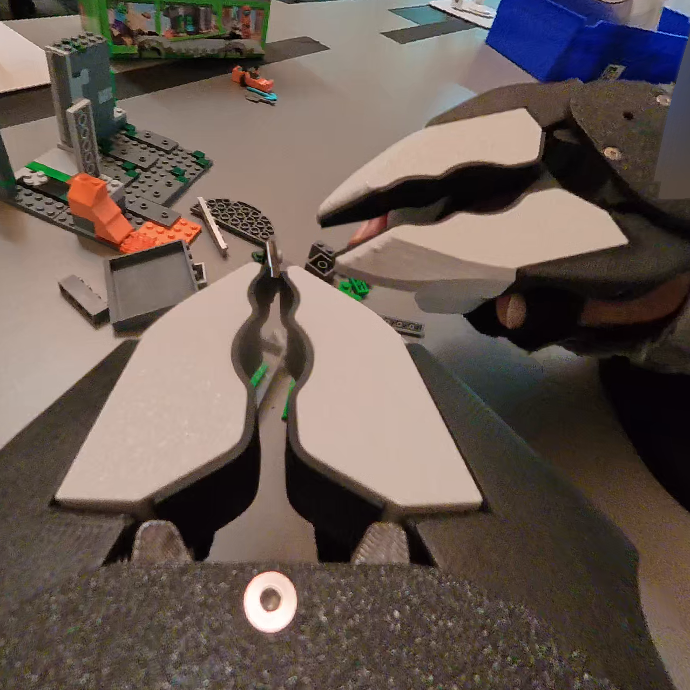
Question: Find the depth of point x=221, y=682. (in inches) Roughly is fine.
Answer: Estimated at 2 inches.

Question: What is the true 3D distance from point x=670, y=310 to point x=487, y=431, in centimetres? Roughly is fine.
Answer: roughly 19 centimetres

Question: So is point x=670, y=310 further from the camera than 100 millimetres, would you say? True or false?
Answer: True

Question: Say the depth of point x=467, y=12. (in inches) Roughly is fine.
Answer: Somewhere near 39 inches.

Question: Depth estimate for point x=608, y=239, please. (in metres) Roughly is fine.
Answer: I'd estimate 0.15 metres.

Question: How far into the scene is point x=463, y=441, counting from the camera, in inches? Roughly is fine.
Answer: About 3 inches from the camera.

